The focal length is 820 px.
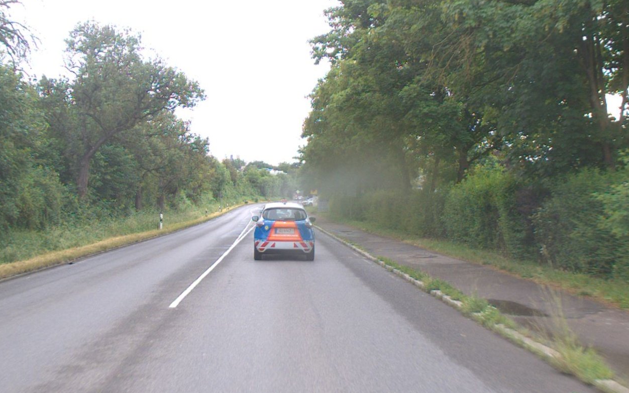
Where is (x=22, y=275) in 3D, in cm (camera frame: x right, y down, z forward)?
(-672, 174, 1863)

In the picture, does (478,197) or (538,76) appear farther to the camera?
(478,197)

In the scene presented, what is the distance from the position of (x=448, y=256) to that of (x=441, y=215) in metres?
9.49

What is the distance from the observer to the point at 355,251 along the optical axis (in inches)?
1038

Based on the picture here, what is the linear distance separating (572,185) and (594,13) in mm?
3498

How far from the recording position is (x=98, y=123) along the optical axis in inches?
1709

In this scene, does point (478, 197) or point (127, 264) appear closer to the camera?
point (127, 264)

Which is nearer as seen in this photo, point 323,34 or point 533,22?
point 533,22

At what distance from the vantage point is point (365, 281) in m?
16.2

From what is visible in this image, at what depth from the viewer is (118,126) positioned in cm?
4141

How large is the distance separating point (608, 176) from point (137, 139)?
3962 cm

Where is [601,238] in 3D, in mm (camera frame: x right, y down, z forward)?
(5683, 790, 16249)

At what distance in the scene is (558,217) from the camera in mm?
19027

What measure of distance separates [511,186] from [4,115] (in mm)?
16095

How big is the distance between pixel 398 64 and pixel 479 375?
32.2 metres

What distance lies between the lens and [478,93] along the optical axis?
1980cm

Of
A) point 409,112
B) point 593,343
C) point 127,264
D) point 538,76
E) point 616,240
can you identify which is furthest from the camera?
point 409,112

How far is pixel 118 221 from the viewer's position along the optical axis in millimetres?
43176

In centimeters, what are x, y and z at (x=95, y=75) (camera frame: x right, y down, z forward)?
(-1053, -556, 3899)

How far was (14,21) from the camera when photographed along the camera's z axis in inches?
843

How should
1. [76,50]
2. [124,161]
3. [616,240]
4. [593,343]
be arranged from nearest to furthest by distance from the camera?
[593,343], [616,240], [76,50], [124,161]

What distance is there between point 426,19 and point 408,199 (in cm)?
2159

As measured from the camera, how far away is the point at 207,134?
7300cm
